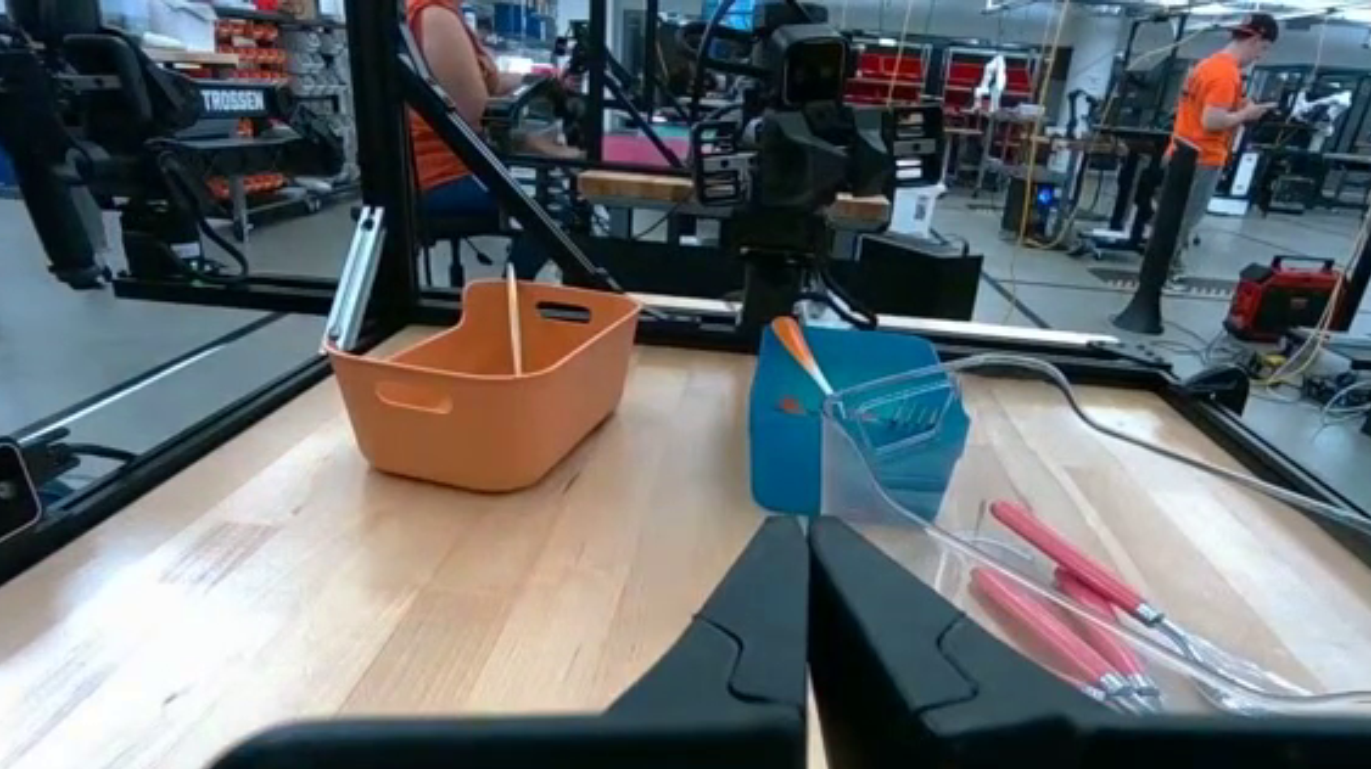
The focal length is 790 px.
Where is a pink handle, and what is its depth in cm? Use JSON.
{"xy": [1021, 521], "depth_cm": 43.8}
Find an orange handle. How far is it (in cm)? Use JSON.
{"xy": [787, 329], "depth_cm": 59.1}
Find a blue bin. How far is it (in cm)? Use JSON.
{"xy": [858, 356], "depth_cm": 60.6}
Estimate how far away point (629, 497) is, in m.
0.478
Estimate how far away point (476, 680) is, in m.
0.325
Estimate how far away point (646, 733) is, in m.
0.034
